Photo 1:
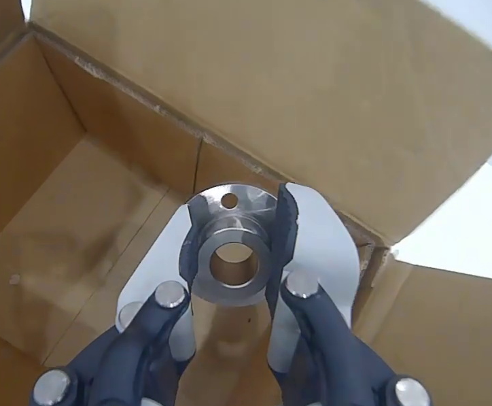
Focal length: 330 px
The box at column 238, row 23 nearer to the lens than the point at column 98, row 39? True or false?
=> true
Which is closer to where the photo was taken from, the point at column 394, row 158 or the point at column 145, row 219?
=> point at column 394, row 158
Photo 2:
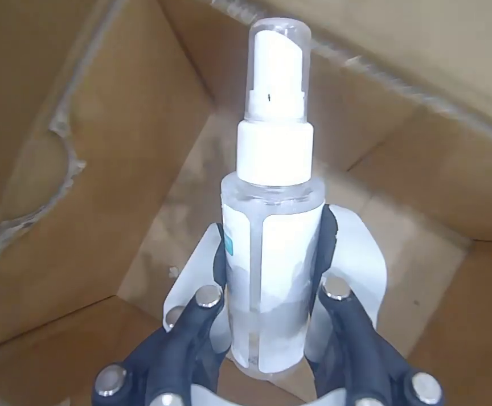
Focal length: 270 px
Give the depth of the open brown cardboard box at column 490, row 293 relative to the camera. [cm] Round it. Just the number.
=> 18
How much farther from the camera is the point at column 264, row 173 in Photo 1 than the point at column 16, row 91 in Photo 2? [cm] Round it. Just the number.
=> 12
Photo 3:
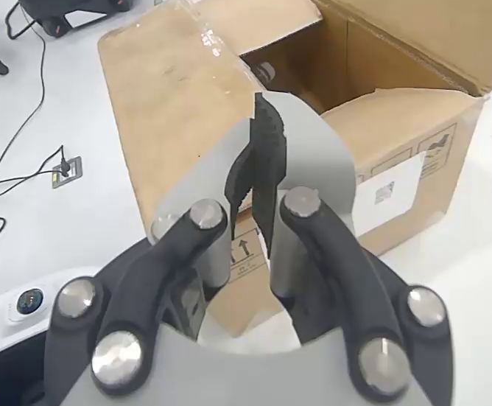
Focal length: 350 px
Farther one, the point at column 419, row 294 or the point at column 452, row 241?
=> point at column 452, row 241
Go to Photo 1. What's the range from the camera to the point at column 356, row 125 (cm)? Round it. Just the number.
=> 19
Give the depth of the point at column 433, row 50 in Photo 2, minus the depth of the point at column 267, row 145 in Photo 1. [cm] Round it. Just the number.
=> -12
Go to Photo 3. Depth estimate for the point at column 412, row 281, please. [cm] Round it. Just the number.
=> 33
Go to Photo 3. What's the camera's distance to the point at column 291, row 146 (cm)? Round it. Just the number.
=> 10
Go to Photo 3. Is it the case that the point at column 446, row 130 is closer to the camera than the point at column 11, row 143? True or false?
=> true
